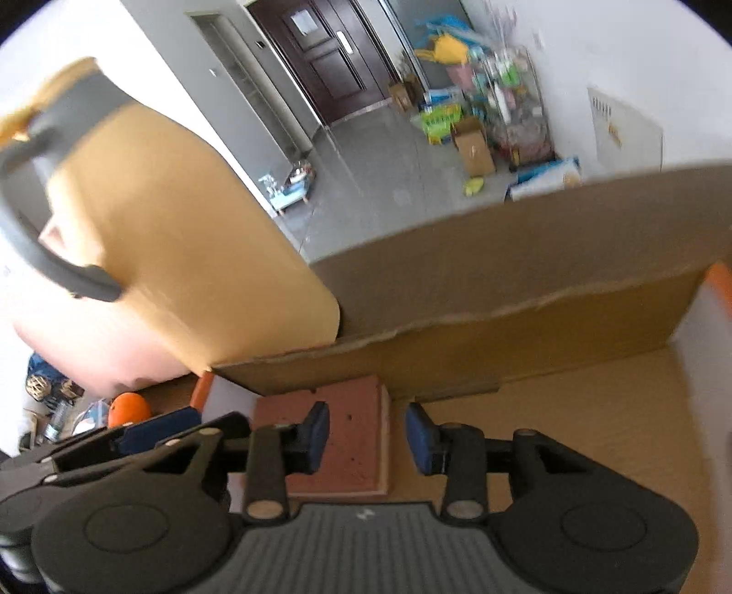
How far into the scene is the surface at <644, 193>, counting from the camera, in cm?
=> About 23.0 centimetres from the camera.
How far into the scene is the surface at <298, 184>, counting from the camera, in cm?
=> About 252.2 centimetres from the camera.
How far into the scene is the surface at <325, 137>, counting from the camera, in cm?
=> About 360.1 centimetres from the camera.
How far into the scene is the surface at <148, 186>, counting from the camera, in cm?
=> About 15.2 centimetres from the camera.
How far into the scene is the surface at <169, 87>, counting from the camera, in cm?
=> About 163.7 centimetres from the camera.
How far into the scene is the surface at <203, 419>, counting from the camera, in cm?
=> About 20.7 centimetres from the camera.
